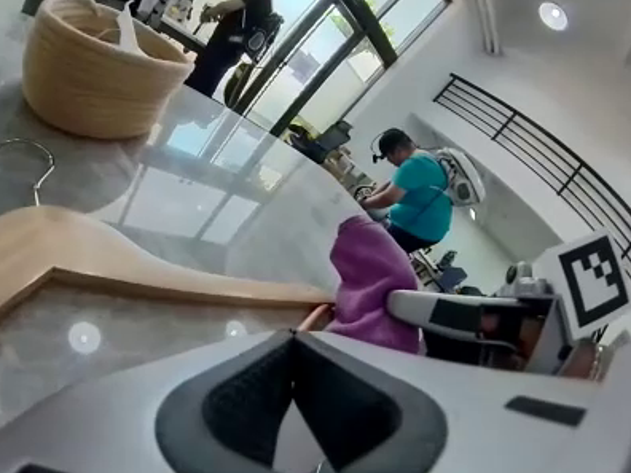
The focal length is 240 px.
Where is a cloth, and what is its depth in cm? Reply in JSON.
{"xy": [372, 279], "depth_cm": 21.4}
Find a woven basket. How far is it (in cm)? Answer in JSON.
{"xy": [105, 67], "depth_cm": 14.0}
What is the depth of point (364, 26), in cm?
312.8
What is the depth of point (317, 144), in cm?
349.4
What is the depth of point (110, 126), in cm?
18.4
